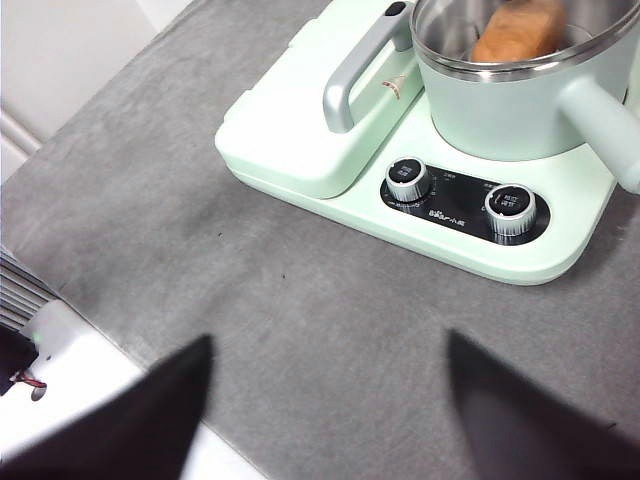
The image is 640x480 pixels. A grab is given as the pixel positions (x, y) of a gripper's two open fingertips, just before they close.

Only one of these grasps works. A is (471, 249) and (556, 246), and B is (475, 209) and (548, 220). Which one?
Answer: B

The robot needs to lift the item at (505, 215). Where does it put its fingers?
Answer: [[470, 217], [552, 211]]

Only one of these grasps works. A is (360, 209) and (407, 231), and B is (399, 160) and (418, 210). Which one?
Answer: B

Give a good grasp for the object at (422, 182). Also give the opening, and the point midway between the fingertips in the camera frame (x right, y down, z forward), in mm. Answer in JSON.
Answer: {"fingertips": [[394, 153], [429, 216]], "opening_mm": 77, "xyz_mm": [69, -46, 372]}

